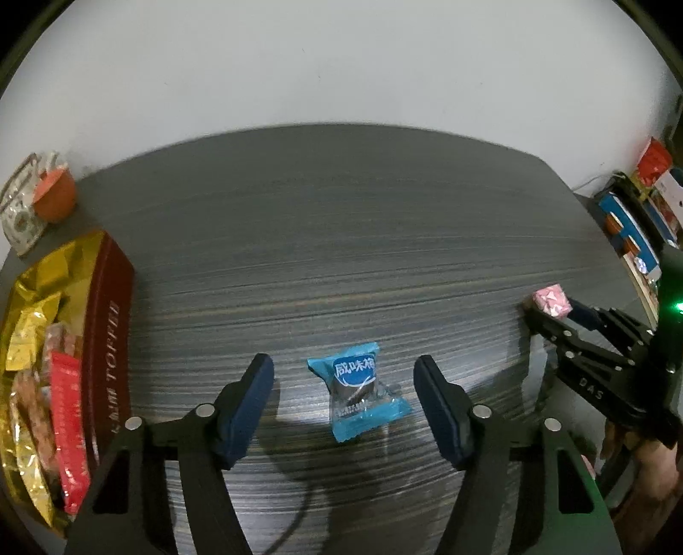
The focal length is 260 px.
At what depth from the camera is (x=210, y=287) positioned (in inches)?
7.03

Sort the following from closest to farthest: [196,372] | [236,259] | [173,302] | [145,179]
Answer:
[196,372] < [173,302] < [236,259] < [145,179]

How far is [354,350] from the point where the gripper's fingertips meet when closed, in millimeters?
32

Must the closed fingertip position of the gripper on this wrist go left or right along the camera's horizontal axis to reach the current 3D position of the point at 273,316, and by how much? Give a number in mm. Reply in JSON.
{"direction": "left", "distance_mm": 45}

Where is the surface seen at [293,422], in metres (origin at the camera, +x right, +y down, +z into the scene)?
(-0.027, 0.077, 0.136)

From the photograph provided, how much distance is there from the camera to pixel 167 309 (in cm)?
16.5

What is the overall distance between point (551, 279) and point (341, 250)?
22.6 cm

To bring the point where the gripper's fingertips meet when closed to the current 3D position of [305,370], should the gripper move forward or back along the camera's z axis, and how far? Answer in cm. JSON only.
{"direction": "forward", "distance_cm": 2.3}

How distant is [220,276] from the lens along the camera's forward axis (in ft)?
0.60

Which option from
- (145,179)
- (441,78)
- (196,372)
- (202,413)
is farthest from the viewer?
(441,78)

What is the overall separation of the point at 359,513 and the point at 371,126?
449mm

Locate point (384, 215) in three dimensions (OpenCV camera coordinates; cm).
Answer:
(3.9, -6.7, 23.3)

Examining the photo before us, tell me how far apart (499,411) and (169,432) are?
0.19 m

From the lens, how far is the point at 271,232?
21.1 cm

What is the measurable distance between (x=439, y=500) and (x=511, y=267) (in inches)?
8.21

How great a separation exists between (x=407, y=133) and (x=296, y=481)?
1.436 ft

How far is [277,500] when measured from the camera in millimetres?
108

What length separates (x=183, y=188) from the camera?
0.24 meters

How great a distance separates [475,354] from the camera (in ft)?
0.55

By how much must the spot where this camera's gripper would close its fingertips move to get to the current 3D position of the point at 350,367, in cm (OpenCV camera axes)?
(0.5, 0.6, 0.2)

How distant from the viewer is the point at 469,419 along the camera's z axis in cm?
6.9

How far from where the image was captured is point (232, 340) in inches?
6.26

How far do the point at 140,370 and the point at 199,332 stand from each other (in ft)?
0.18

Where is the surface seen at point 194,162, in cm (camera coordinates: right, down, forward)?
(-18.9, -16.1, 27.1)

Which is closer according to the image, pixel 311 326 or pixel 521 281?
pixel 311 326

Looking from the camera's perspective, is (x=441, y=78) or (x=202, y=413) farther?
(x=441, y=78)
